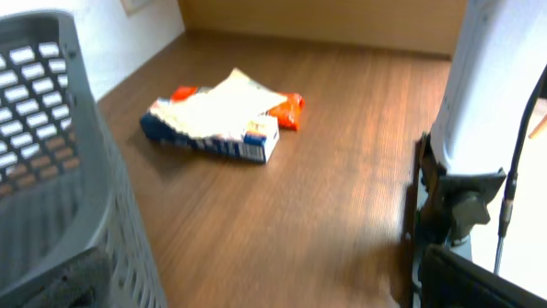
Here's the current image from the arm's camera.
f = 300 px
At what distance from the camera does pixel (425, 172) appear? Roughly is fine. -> 35 centimeters
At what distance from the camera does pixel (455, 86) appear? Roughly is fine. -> 26 centimeters
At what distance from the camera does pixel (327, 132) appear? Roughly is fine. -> 60 centimeters
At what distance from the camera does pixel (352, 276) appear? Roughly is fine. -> 40 centimeters
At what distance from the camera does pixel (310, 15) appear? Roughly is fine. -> 83 centimeters
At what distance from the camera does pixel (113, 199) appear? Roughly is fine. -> 18 centimeters
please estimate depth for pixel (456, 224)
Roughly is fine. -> 35 centimeters
